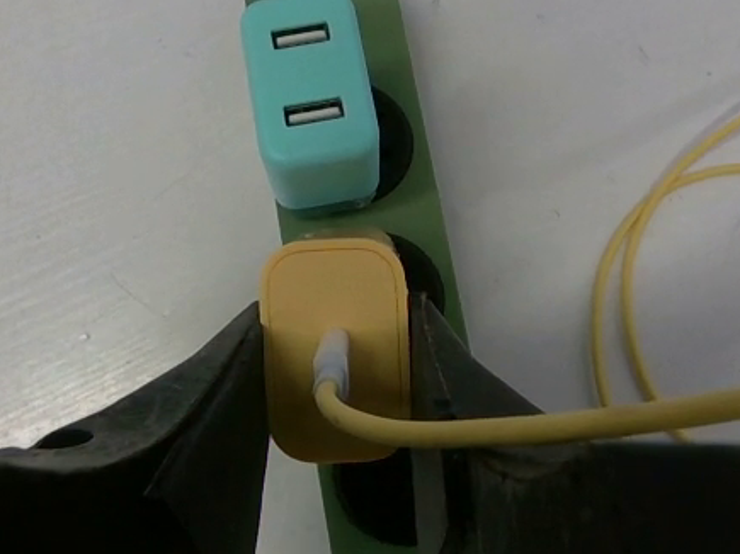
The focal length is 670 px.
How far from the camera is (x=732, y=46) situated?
0.228 meters

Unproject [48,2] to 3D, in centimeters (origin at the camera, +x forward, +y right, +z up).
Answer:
(21.4, -10.7, 9.1)

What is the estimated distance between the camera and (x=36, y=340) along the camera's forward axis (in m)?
0.199

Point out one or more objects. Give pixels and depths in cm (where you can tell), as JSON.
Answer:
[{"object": "yellow cable", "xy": [555, 425]}, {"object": "teal USB charger", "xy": [308, 96], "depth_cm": 13.4}, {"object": "yellow plug", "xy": [335, 318], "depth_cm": 13.2}]

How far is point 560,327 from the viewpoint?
0.210m

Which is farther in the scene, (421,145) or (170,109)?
(170,109)

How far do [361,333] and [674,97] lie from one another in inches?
6.19

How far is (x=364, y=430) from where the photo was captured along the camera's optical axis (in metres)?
0.099

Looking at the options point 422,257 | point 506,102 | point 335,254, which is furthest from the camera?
point 506,102

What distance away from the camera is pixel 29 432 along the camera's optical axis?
0.195m

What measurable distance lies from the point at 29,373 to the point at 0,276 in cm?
3.1

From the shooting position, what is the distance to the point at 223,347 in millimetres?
115

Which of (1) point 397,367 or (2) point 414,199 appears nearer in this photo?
(1) point 397,367

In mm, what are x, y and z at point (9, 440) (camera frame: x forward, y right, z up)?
(194, -105, -48)

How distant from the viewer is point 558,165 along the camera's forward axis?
21.7cm

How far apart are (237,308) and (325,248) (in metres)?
0.080

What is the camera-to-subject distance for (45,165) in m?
0.206

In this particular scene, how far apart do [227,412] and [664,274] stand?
16.3cm
